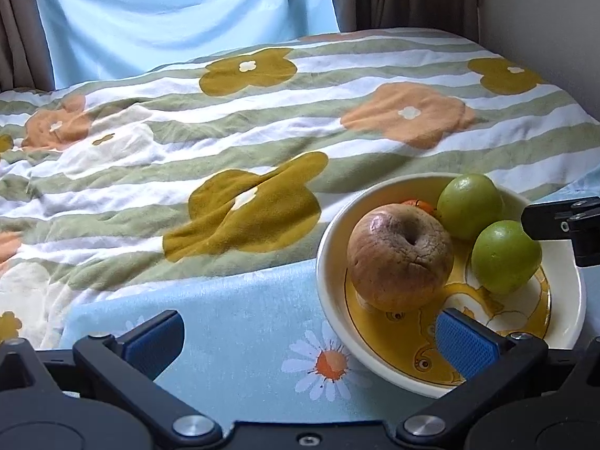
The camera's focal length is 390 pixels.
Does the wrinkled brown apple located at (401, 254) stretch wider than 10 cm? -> Nope
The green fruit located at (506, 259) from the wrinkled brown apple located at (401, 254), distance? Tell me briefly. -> I get 7.8 cm.
